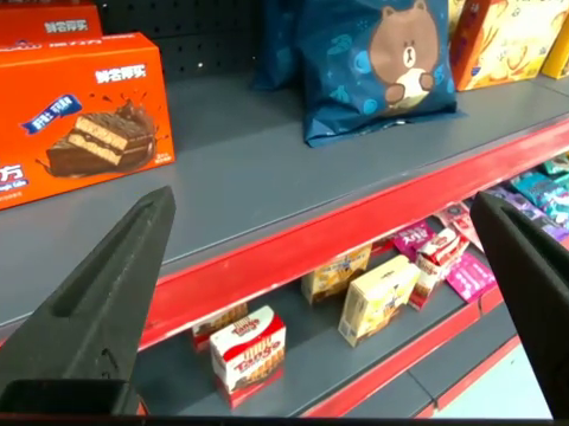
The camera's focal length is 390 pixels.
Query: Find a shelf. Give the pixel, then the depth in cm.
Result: x=275, y=202, 32 cm
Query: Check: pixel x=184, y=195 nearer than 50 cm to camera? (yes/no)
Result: Yes
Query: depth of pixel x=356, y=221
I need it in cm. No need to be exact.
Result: 34 cm
